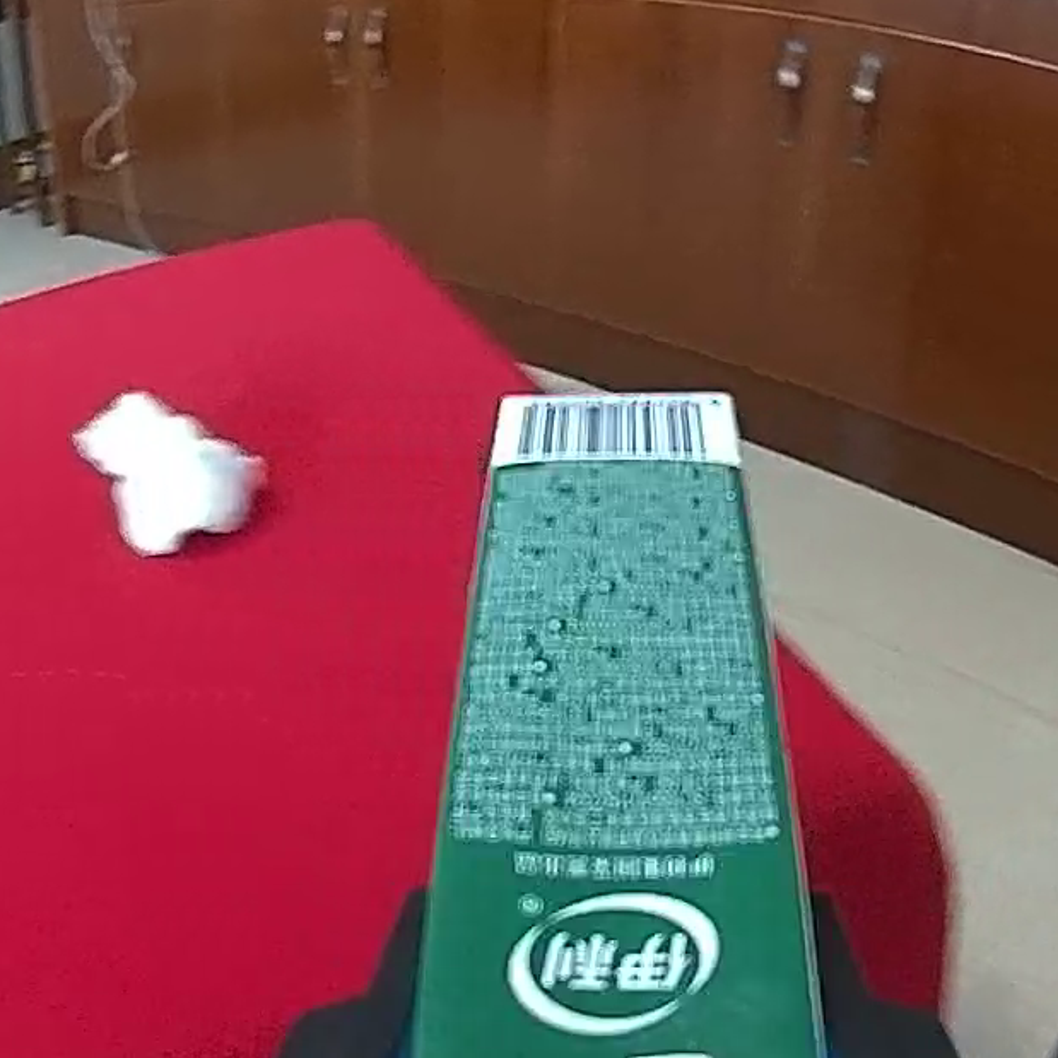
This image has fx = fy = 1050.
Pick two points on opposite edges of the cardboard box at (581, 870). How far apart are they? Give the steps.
Actual size ≈ 3.6 cm
Edge pixels: (433, 870), (800, 870)
Size in the image = 800 - 433 = 367 px
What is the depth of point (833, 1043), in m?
0.090
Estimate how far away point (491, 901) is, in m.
0.099
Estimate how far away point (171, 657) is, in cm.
27.5
